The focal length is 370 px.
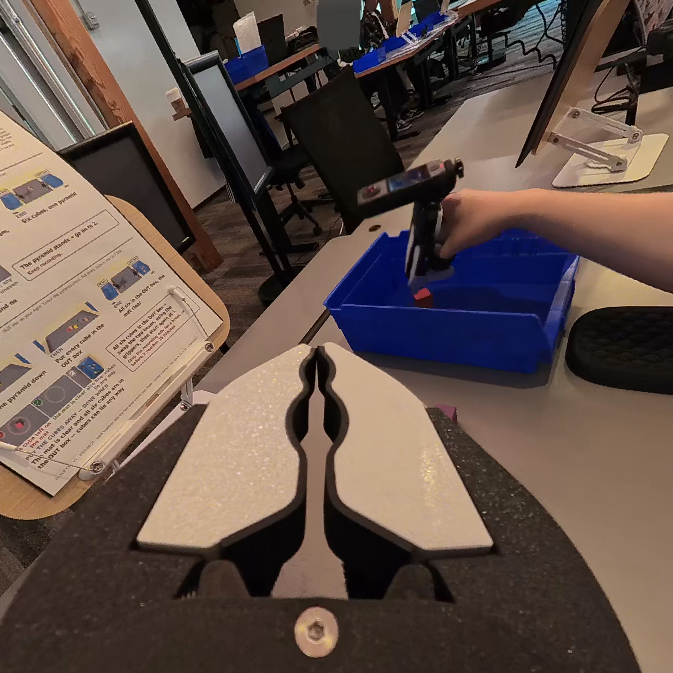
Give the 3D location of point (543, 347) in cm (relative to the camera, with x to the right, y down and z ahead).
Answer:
(22.7, 1.6, 42.2)

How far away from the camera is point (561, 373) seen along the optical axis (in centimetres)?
45.3

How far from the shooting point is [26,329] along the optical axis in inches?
14.75

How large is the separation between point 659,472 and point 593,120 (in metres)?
0.89

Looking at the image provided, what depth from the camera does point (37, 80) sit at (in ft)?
12.12

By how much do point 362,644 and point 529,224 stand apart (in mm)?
490

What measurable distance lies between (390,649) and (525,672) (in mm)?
16

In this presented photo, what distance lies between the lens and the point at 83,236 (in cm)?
43.5

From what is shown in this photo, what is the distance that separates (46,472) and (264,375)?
0.39 m

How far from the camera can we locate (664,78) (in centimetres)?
115.3

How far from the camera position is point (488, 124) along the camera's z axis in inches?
55.19

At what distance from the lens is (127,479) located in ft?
0.23

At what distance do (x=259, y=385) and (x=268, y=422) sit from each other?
0.02 meters

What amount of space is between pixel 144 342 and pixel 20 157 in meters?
0.24

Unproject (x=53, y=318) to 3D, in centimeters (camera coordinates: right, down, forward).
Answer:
(-30.6, -1.6, 39.3)

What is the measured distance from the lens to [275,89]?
234.8cm

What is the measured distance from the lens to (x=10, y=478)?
33.6cm

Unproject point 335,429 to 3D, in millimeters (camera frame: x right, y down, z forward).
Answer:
(-1, 26, 99)
